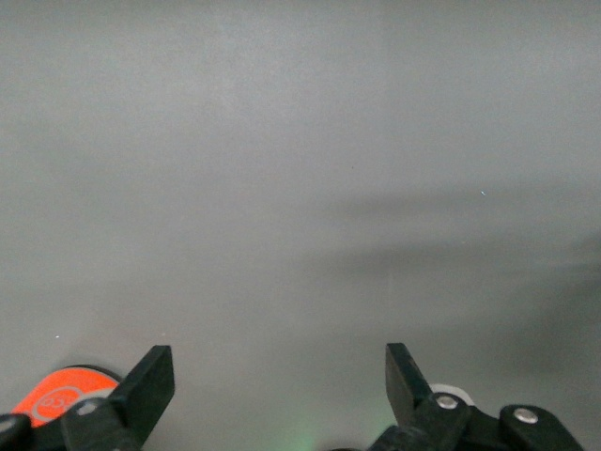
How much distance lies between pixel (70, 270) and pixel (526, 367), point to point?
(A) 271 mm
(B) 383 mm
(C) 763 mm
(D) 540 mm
C
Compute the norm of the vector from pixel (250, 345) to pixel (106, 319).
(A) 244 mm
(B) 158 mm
A
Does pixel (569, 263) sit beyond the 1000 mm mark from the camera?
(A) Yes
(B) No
B
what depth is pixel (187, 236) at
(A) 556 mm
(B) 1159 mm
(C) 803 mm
A
